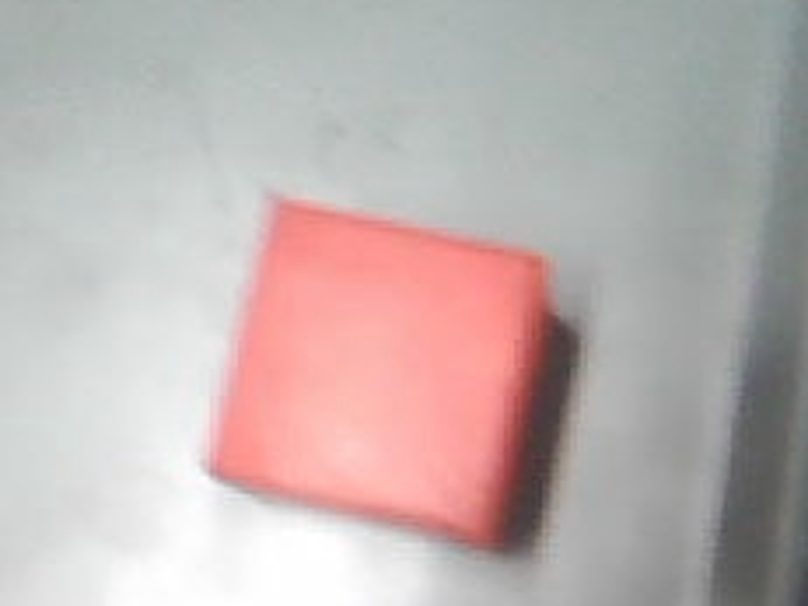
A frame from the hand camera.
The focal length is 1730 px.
How wide is the red block from the gripper's point of view? Use a full sentence. A grasp on the red block requires a jaw opening of about 3.6 cm.
